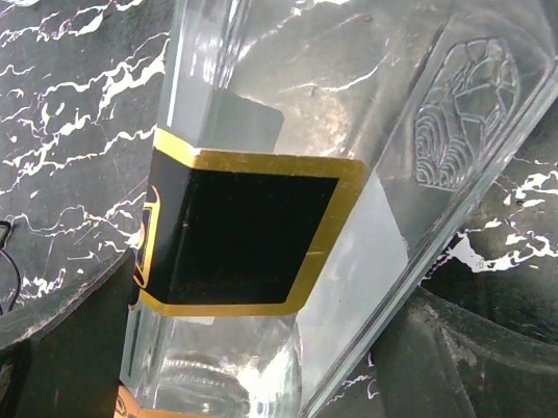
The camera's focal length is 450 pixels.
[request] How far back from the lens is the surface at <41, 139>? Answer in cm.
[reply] Roughly 33.7 cm from the viewpoint.
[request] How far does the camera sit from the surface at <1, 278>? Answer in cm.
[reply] Roughly 35.4 cm from the viewpoint.
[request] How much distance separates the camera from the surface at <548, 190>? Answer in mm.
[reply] The camera is 160 mm from the surface at <548, 190>.
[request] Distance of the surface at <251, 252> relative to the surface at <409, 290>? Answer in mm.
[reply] The distance is about 43 mm.
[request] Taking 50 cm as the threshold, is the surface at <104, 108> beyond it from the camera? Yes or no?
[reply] No.
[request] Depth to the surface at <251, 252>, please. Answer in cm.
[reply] I'd say 11.0 cm.
